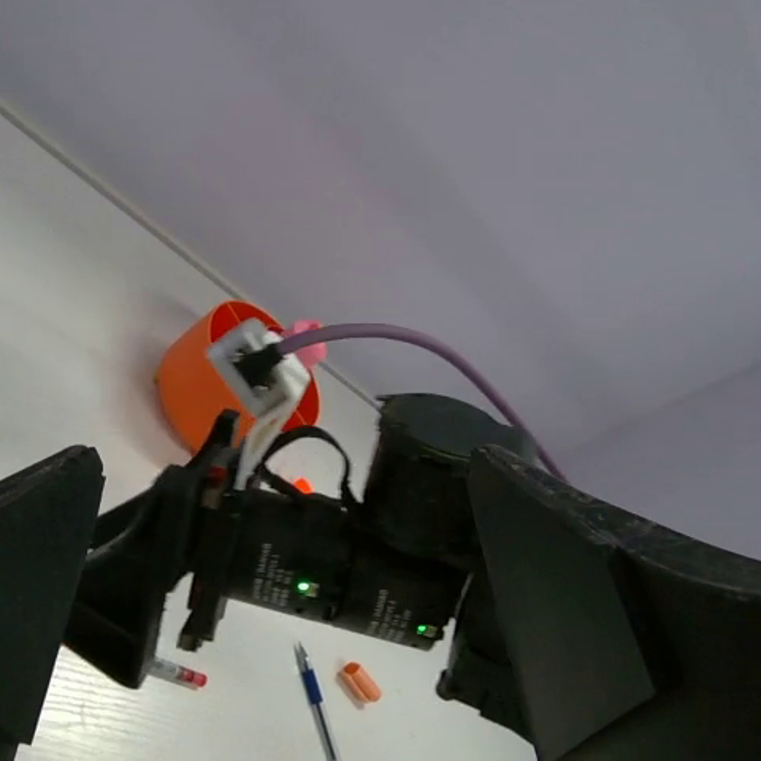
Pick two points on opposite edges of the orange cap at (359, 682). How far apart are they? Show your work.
Actual size ~ 4.2 cm
Endpoints: (346, 666), (374, 701)
Apparent size = sqrt((374 - 346)**2 + (701 - 666)**2) = 45 px
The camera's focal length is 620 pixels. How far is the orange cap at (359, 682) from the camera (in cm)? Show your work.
Depth = focal length * actual size / apparent size = 620 * 4.2 / 45 = 57.9 cm
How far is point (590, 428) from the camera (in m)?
1.05
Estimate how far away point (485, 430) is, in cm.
26.7
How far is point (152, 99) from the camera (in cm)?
65.6
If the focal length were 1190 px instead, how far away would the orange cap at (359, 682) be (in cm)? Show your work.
Depth = focal length * actual size / apparent size = 1190 * 4.2 / 45 = 111.1 cm
